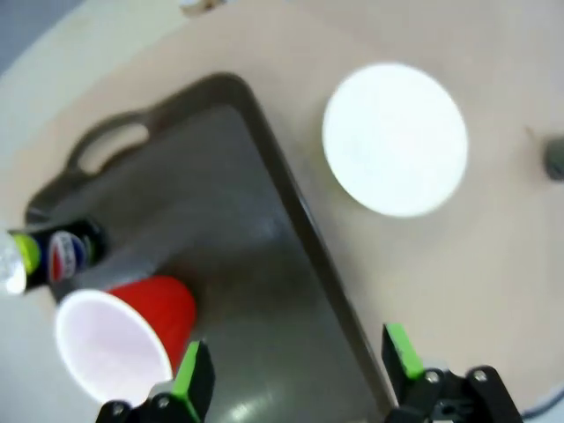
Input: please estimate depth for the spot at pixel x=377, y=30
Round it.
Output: Somewhere near 10 inches.
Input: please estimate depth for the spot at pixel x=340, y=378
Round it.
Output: Somewhere near 11 inches.
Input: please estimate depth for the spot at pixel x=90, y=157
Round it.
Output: Somewhere near 10 inches.
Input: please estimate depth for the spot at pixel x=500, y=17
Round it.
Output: Somewhere near 10 inches.
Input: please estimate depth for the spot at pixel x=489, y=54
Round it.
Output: Somewhere near 11 inches.
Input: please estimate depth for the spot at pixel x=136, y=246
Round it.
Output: Somewhere near 11 inches.
